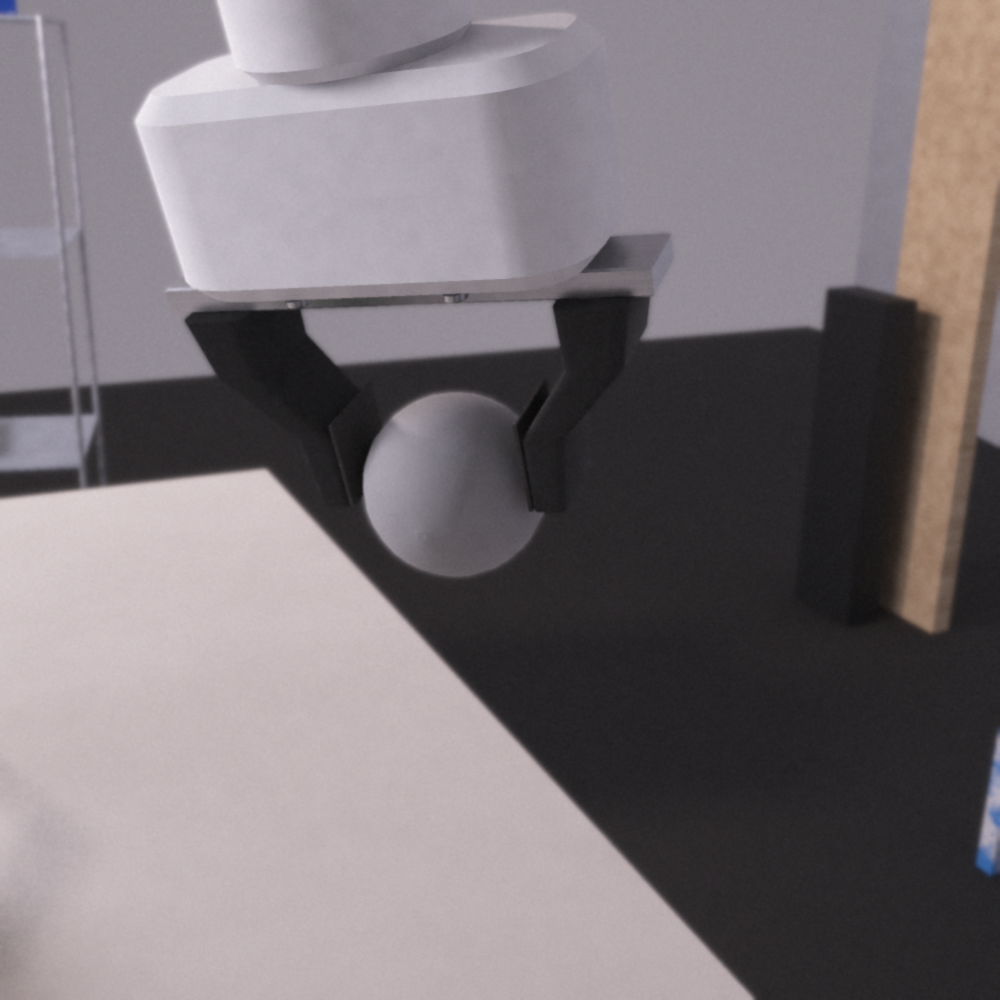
(1) Which is the more faraway one, the ball seen at <449, 485> or the point at <926, 106>?
Solution: The point at <926, 106>.
(2) What's the distance from my viewpoint to the point at <511, 531>?
Solution: Approximately 0.27 metres.
(3) Tell me the distance from the viewpoint to the point at <642, 350>.
Solution: Approximately 5.54 metres.
(4) am i right that the point at <682, 544> is further from camera than the point at <963, 149>
Solution: Yes.
(5) How much distance separates the camera from the point at <993, 291>?
Solution: Approximately 2.58 metres.
(6) Estimate the real-world distance between the ball seen at <449, 485> and the point at <963, 149>.
Solution: Approximately 2.59 metres.
